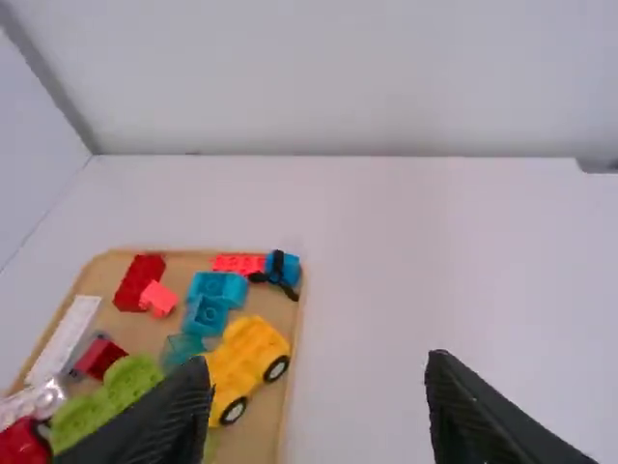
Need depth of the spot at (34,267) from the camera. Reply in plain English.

472 millimetres.

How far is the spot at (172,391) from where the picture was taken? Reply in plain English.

I'd say 71 millimetres.

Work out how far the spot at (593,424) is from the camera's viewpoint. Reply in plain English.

Around 295 millimetres.

